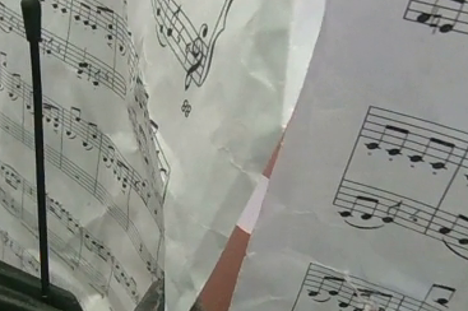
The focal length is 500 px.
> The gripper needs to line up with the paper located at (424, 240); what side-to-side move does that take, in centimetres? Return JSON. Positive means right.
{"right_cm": 5.7}
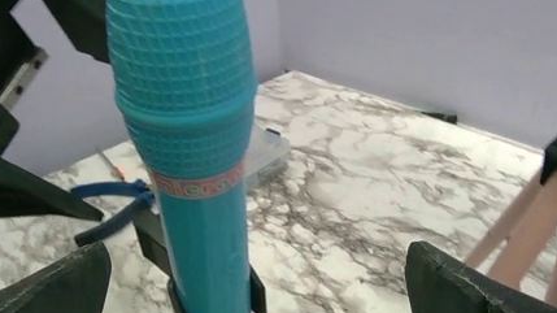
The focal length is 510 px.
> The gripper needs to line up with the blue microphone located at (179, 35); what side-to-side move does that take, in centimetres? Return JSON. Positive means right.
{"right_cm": -1.8}
